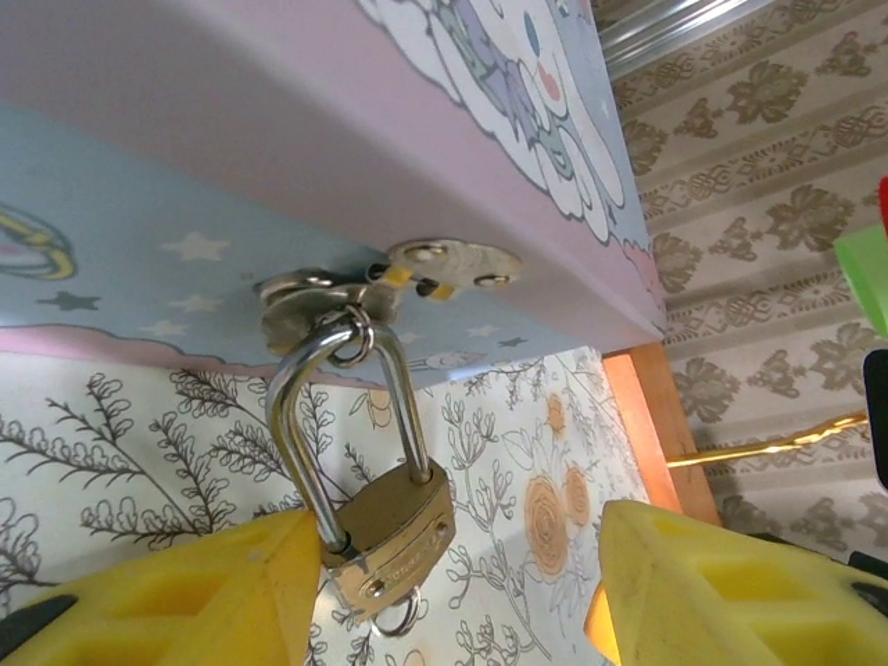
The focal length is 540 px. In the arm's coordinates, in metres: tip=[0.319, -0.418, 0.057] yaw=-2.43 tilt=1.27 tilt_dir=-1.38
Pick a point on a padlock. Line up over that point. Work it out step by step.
Padlock: pixel (386, 540)
Where the gripper would land: (391, 540)
Gap right in the image ≈ -0.001 m
Gap up in the image ≈ 0.000 m
Image right, in the arm's axes = (cos(yaw), sin(yaw)) = (cos(-2.43), sin(-2.43)) = (-0.757, -0.653)
Image up, in the arm's axes = (-sin(yaw), cos(yaw)) = (0.653, -0.757)
Move = gap right × image right + gap up × image up = -0.001 × (-0.757, -0.653) + 0.000 × (0.653, -0.757) = (0.001, 0.001) m
Target = tip + move = (0.319, -0.418) + (0.001, 0.001) = (0.320, -0.417) m
Distance to move = √(0.001² + 0.001²) = 0.001 m
Already lined up (within 0.02 m)? 0.001 < 0.02, so yes
